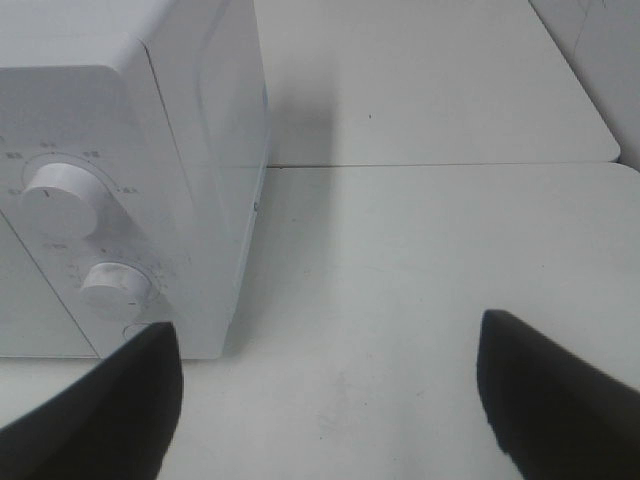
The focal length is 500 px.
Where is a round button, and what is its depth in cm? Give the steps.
Position in the image: (116, 289)
Edge pixels: (84, 280), (145, 303)
Apparent size = √((145 − 84)² + (303 − 280)²) = 65 px
Actual size ≈ 3.7 cm
Distance from the camera = focal length × actual size / apparent size = 500 × 3.7 / 65 = 28.5 cm
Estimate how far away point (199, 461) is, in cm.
33.2
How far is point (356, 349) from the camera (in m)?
0.392
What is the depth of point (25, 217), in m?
0.277
